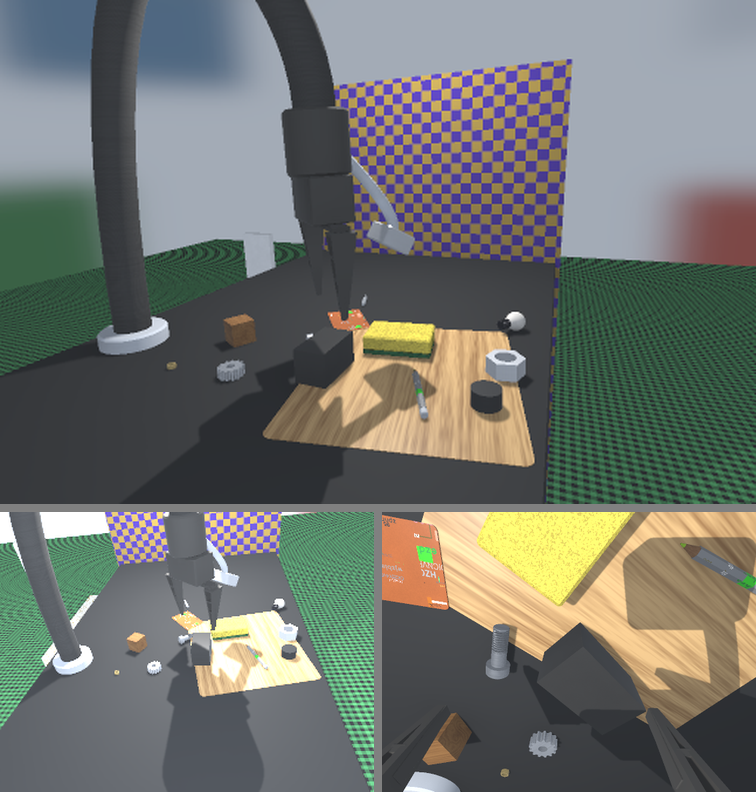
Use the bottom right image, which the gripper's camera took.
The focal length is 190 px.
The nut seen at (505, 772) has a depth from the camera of 24.3 centimetres.
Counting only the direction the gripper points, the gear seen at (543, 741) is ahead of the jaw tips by 5.7 centimetres.
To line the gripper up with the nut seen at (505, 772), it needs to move 7.3 centimetres to the left.
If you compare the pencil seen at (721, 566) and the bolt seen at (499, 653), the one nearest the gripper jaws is the bolt.
